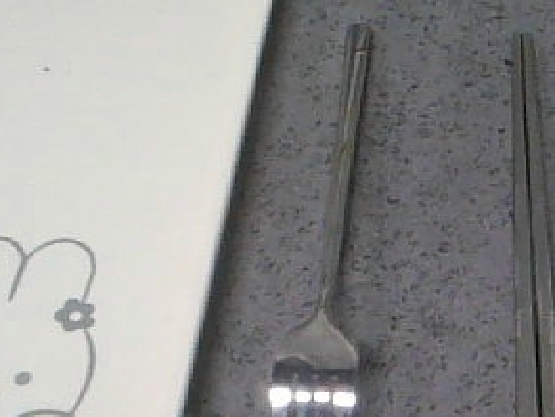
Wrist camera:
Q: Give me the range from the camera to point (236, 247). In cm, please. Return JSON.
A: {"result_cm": 30.9}
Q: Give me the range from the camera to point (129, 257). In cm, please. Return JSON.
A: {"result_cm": 30.9}
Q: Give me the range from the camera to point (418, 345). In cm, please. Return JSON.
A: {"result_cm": 28.2}
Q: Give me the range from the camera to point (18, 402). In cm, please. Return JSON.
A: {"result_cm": 28.3}
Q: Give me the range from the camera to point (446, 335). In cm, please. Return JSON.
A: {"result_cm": 28.3}
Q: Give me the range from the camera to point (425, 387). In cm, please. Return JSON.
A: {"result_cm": 27.3}
